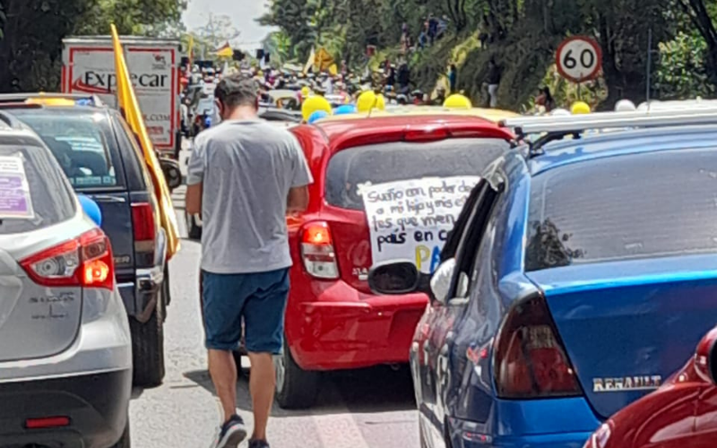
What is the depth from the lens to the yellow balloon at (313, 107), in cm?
1626.6
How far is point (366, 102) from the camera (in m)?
14.930
